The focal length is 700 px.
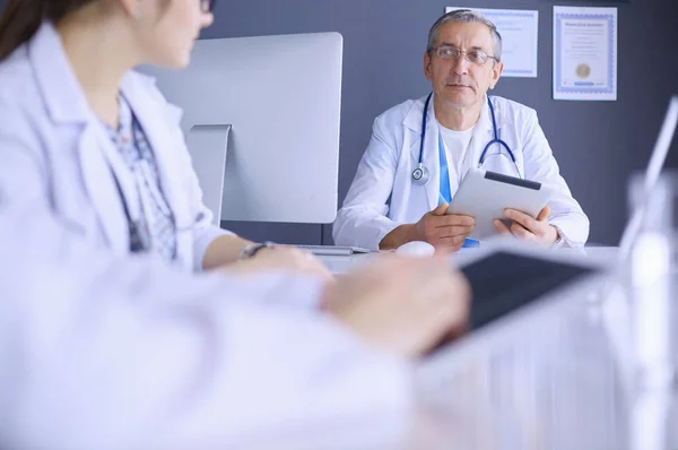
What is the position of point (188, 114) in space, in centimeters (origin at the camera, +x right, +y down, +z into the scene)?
(-33, -24, 153)

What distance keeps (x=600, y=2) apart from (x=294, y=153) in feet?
7.78

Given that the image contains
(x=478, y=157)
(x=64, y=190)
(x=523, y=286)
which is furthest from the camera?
(x=478, y=157)

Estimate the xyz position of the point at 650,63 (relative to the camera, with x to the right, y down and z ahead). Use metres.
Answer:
(1.46, -0.75, 3.26)

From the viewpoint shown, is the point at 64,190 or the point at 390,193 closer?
the point at 64,190

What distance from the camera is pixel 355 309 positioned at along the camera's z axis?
509 mm

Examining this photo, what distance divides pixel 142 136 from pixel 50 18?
228 mm

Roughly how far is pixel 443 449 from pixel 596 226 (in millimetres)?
3018

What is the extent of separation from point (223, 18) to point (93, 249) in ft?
8.96

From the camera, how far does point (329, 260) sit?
1488 mm

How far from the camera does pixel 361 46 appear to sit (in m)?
3.12

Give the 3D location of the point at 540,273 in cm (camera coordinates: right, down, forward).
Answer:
(17, 4, 59)

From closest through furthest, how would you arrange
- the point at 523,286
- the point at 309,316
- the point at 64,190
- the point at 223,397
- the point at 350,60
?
the point at 223,397
the point at 309,316
the point at 523,286
the point at 64,190
the point at 350,60

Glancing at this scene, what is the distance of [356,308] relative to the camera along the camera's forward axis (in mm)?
510

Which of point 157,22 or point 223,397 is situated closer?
point 223,397

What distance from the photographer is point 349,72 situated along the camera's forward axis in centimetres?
311

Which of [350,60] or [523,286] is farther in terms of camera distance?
[350,60]

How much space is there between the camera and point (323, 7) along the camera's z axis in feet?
10.2

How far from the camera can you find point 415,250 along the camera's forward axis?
4.81ft

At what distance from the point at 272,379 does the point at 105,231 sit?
0.53 metres

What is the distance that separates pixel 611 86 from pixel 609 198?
52 centimetres

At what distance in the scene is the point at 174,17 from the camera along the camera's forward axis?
925mm

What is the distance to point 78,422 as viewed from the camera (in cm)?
38
